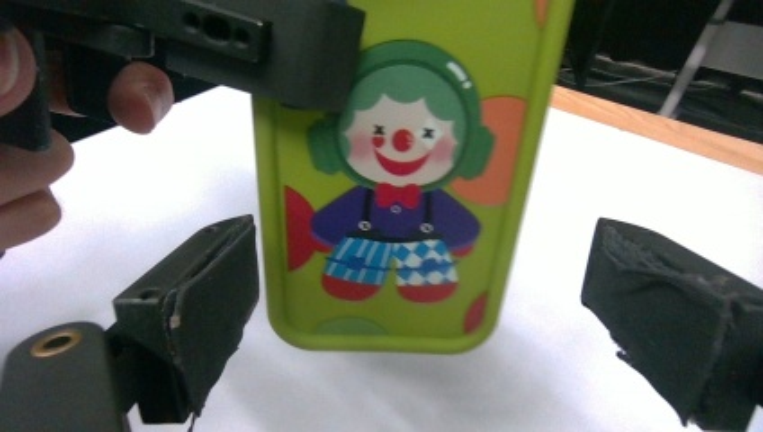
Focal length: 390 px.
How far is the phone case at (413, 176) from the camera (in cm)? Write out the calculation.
Actual size ≈ 6.7 cm
Edge pixels: (260, 176), (529, 176)
Apparent size = 529 − 260 = 269 px
Distance from the camera = focal length × actual size ÷ apparent size = 390 × 6.7 ÷ 269 = 9.7 cm
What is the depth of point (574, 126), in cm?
38.8
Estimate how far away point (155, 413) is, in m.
0.070
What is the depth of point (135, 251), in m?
0.283
